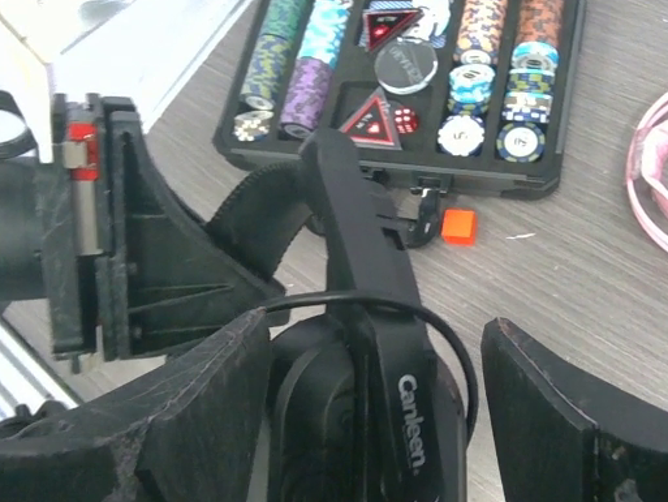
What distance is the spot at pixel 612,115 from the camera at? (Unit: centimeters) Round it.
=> 50
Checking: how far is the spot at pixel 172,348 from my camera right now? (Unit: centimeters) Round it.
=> 25
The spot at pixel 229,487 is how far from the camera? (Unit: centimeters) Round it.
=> 11
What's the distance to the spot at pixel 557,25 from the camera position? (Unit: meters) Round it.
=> 0.48
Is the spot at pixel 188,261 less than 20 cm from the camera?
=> No
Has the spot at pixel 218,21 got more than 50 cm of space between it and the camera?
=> Yes
